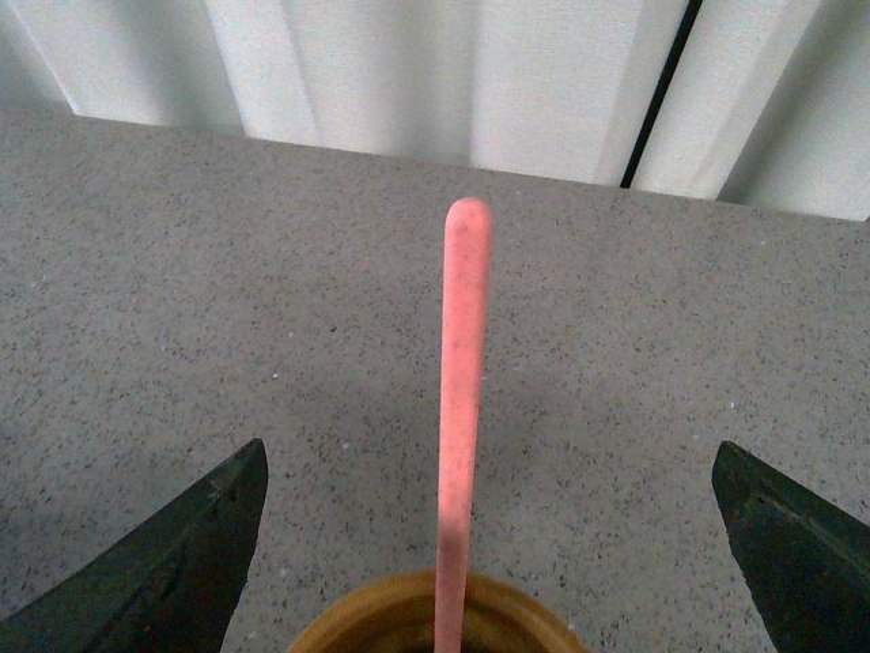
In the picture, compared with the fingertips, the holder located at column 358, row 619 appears lower.
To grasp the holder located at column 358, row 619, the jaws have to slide left.
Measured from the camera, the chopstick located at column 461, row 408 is 0.090 meters away.
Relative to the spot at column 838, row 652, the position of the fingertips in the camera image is higher.
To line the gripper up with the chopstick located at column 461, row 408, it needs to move 0.004 meters left.
